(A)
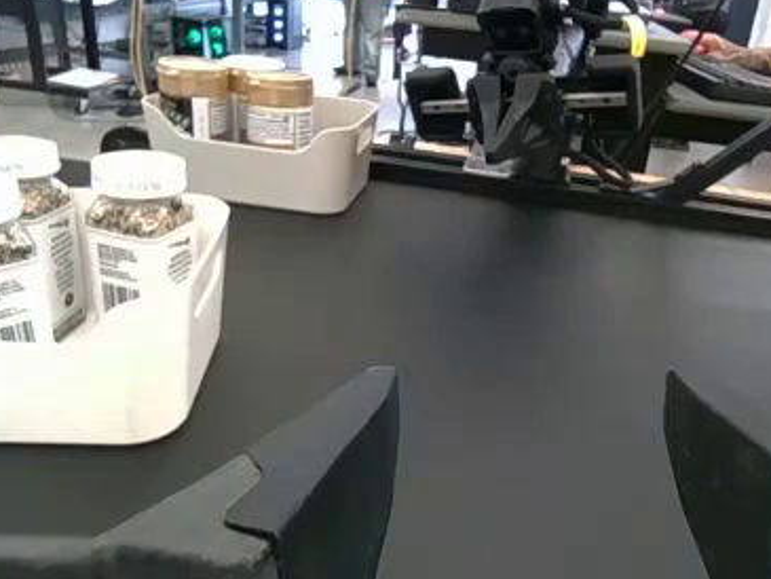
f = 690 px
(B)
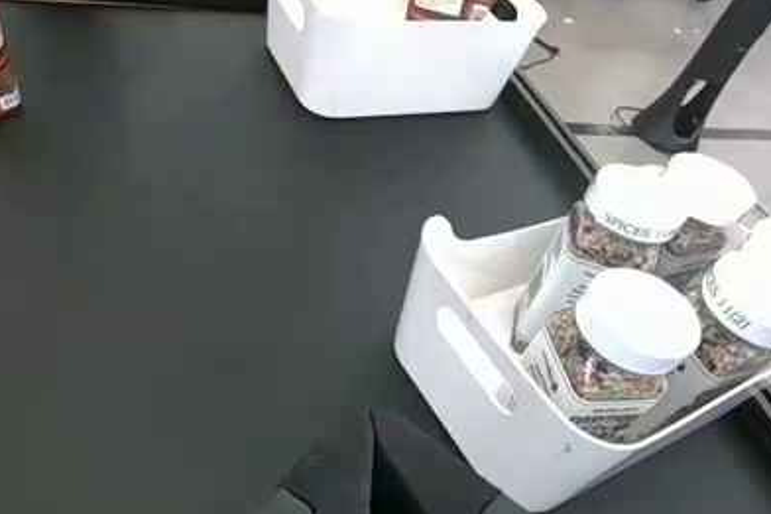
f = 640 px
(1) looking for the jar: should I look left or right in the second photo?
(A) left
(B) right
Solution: (B) right
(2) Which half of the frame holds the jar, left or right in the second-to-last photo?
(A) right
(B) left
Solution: (B) left
